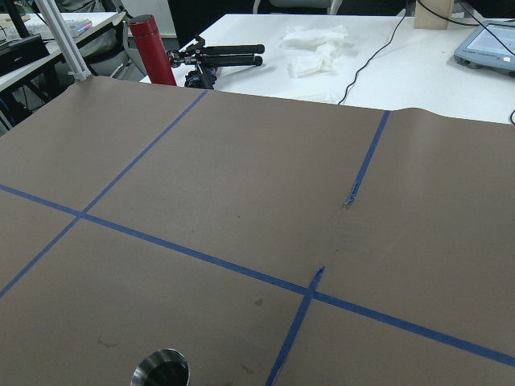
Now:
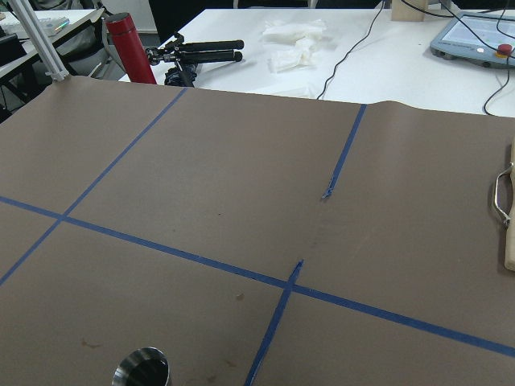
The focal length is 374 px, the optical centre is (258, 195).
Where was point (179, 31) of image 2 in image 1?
[200, 35]
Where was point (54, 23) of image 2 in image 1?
[77, 25]
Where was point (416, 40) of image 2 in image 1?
[439, 48]
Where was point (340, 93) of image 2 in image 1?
[362, 99]
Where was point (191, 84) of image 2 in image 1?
[211, 87]
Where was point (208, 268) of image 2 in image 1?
[227, 272]
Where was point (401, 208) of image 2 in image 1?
[426, 217]
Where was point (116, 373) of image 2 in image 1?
[135, 374]
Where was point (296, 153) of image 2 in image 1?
[318, 157]
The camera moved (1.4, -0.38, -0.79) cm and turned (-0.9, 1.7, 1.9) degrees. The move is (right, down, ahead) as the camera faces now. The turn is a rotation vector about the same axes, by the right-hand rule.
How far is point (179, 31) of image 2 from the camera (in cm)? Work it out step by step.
Match in image 1: (200, 35)
Lens distortion: small
With the camera's turn undone = (200, 35) rotated by (0.9, -1.7, -1.9) degrees = (183, 29)
Parallax in x = 183 - 179 = 4 px, too small to triangulate
Estimated depth ≈ 135.4 cm
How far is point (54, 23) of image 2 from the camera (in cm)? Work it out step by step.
Match in image 1: (77, 25)
Lens distortion: small
With the camera's turn undone = (77, 25) rotated by (0.9, -1.7, -1.9) degrees = (56, 22)
Parallax in x = 56 - 54 = 2 px, too small to triangulate
Estimated depth ≈ 163.0 cm
